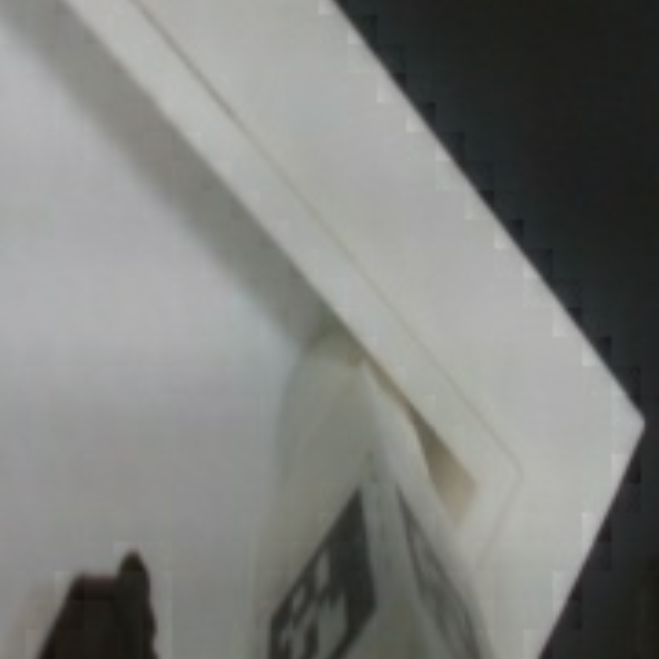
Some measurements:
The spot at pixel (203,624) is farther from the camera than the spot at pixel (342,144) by 4.3 cm.
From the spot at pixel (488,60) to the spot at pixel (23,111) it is 10.5 cm.
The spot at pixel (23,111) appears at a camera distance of 12.9 cm.
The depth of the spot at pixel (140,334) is 13.8 cm.
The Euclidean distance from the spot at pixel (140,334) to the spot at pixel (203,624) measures 4.5 cm.
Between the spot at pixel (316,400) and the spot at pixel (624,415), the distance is 6.7 cm.
